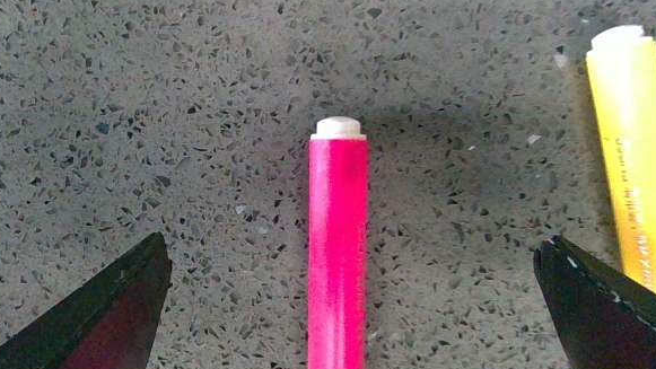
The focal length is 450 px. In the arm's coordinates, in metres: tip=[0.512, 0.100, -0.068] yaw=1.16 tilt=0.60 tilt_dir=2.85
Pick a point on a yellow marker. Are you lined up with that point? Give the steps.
Yellow marker: pixel (622, 60)
Going straight down, the gripper lands at: (344, 239)
Offset right in the picture ≈ 0.069 m
Offset up in the picture ≈ 0.046 m
Picture right, in the arm's axes = (cos(yaw), sin(yaw)) = (cos(1.16), sin(1.16)) = (0.399, 0.917)
Picture up, in the arm's axes = (-sin(yaw), cos(yaw)) = (-0.917, 0.399)
Move = offset right × picture right + offset up × picture up = 0.069 × (0.399, 0.917) + 0.046 × (-0.917, 0.399) = (-0.015, 0.082) m
New position = tip + move = (0.512, 0.100) + (-0.015, 0.082) = (0.497, 0.182) m
Length of the move = √((-0.015)² + 0.082²) = 0.083 m
Lined up (within 0.02 m)? 0.083 ≥ 0.02, so no
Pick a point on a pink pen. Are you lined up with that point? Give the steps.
Pink pen: pixel (339, 147)
Going straight down, the gripper lands at: (344, 239)
Offset right in the picture ≈ -0.002 m
Offset up in the picture ≈ 0.024 m
Picture right, in the arm's axes = (cos(yaw), sin(yaw)) = (cos(1.16), sin(1.16)) = (0.399, 0.917)
Picture up, in the arm's axes = (-sin(yaw), cos(yaw)) = (-0.917, 0.399)
Move = offset right × picture right + offset up × picture up = -0.002 × (0.399, 0.917) + 0.024 × (-0.917, 0.399) = (-0.023, 0.008) m
New position = tip + move = (0.512, 0.100) + (-0.023, 0.008) = (0.489, 0.108) m
Length of the move = √((-0.023)² + 0.008²) = 0.024 m
Lined up (within 0.02 m)? 0.024 ≥ 0.02, so no
